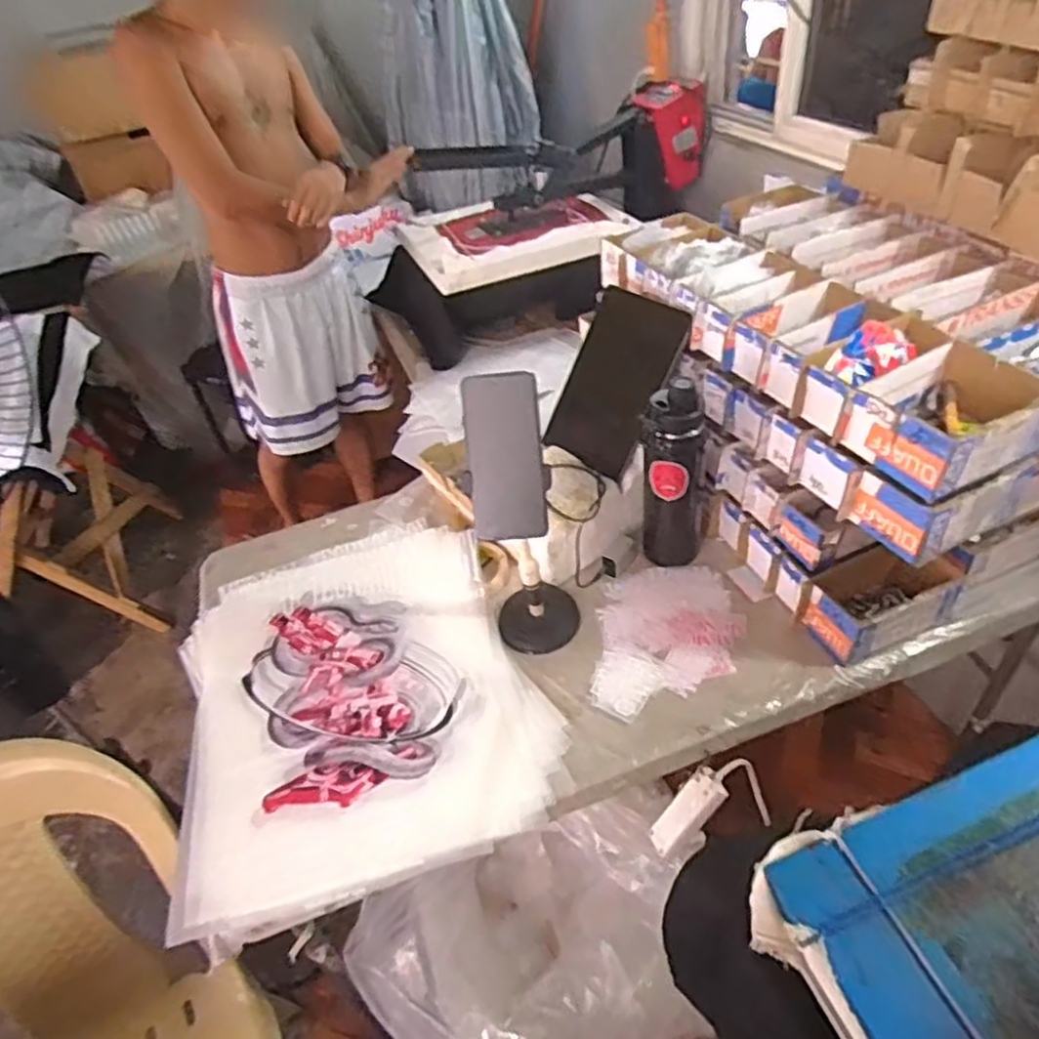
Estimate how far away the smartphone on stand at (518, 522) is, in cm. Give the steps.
Endpoints: (490, 374), (543, 655)
True size ≈ 32.5 cm
Size in pixels = √((543 − 490)² + (655 − 374)²) = 286 px
Focal length ≈ 710 px
Depth = focal length × true size ÷ size in pixels = 710 × 32.5 ÷ 286 = 80.7 cm
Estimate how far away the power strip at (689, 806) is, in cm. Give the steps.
Endpoints: (718, 774), (655, 850)
True size ≈ 12.1 cm
Size in pixels = √((718 − 655)² + (850 − 774)²) = 99 px
Depth = focal length × true size ÷ size in pixels = 710 × 12.1 ÷ 99 = 86.8 cm
